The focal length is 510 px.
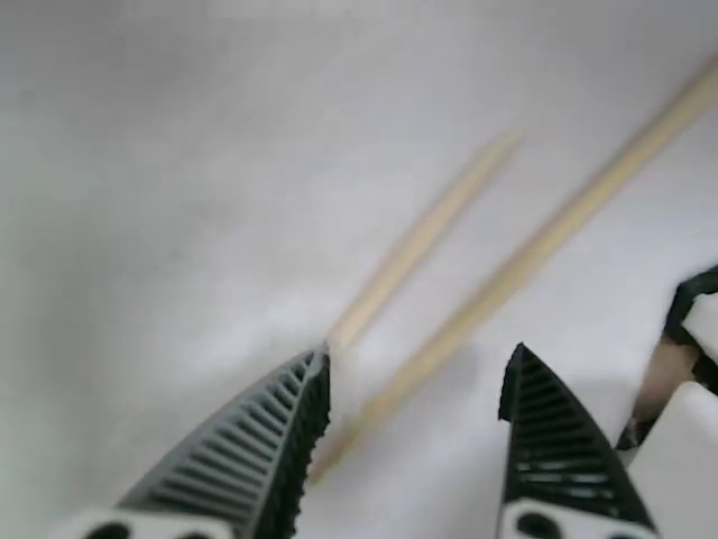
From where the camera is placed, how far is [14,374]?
13.0 cm

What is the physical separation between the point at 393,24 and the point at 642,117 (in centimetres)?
6.3

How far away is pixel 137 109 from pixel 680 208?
0.433 ft

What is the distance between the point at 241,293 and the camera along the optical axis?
127 mm

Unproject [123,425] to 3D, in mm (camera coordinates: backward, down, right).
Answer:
(-140, 42, -65)

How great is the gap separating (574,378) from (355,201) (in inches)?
3.37

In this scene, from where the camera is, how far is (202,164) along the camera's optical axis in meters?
0.113

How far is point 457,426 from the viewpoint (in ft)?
0.499

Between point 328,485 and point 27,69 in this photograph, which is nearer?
point 27,69

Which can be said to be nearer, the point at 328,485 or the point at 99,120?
the point at 99,120

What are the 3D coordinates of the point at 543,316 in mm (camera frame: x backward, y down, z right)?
(-139, 12, 51)

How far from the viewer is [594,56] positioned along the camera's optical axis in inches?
4.43

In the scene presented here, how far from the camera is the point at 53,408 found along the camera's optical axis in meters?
0.135

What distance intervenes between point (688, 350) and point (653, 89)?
7.9 centimetres

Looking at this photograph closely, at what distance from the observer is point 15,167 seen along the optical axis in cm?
10.9

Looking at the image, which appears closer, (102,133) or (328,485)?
(102,133)

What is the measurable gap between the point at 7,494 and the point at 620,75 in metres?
0.197

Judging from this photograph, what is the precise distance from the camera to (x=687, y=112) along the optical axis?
120 millimetres

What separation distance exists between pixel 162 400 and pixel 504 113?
4.48 inches

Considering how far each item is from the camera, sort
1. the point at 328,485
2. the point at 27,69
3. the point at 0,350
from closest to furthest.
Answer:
the point at 27,69
the point at 0,350
the point at 328,485

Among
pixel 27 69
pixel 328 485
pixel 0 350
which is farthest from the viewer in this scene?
pixel 328 485

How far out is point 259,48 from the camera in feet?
0.344

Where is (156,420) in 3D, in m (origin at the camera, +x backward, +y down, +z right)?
(-0.140, 0.041, -0.056)
